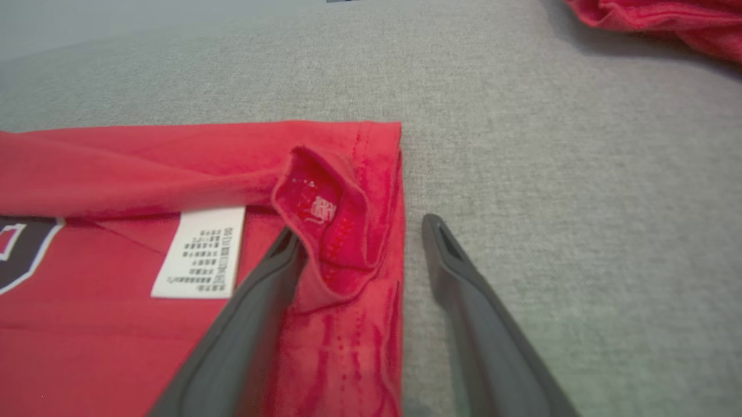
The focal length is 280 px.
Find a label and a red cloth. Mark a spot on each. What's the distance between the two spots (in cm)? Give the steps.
Label: at (197, 274), depth ≈ 9.3 cm
Red cloth: at (99, 340), depth ≈ 8.6 cm
Offset across the image ≈ 3.5 cm
Depth offset = 9.3 - 8.6 = 0.7 cm
Distance = sqrt(offset across the image^2 + depth offset^2) = sqrt(3.5^2 + 0.7^2) = 3.6 cm
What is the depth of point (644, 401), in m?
0.066
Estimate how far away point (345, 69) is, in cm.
16.2
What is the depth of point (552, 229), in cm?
9.3
